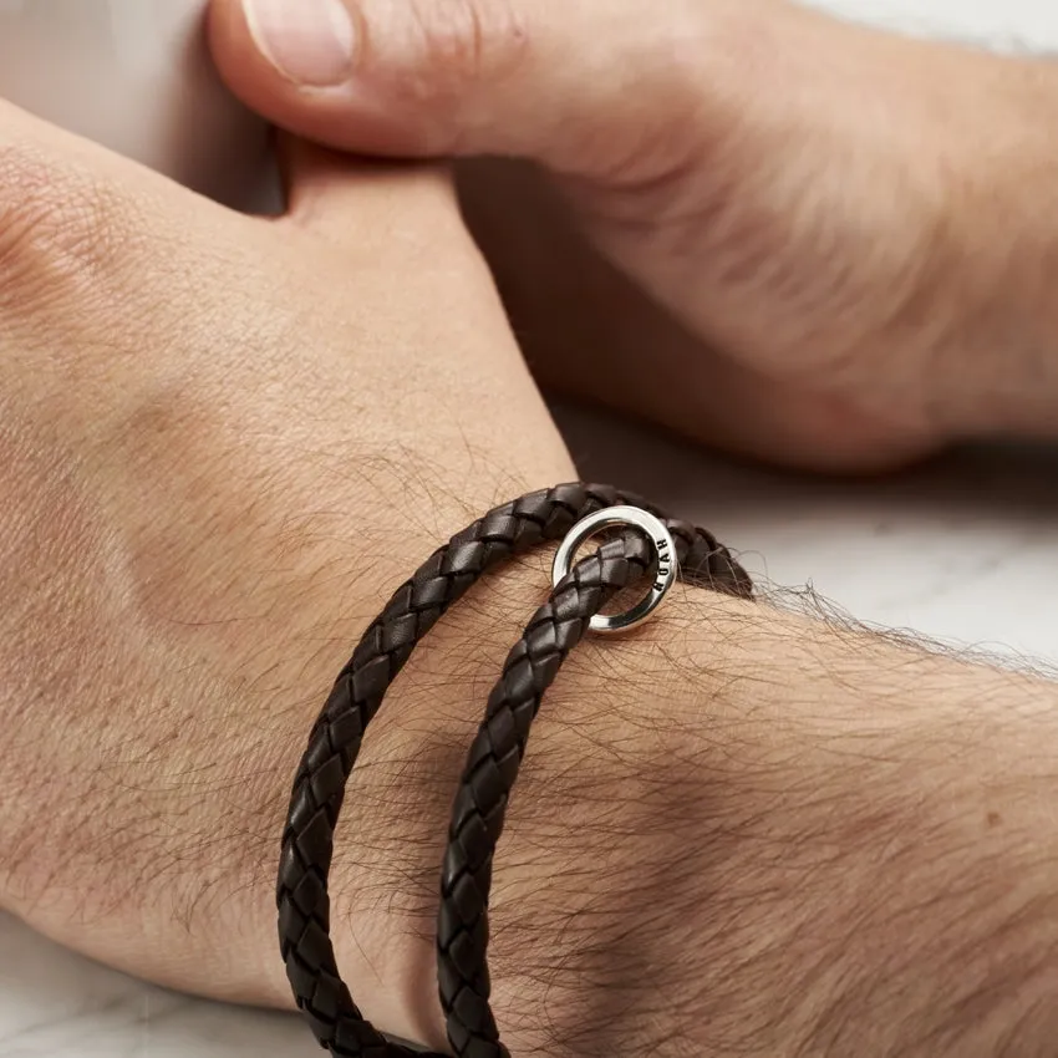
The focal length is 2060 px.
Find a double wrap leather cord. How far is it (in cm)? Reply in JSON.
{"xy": [481, 762], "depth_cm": 21.3}
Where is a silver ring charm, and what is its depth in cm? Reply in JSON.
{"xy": [659, 552], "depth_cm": 23.1}
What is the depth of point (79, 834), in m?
0.243
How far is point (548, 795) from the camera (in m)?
0.226
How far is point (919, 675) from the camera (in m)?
0.228
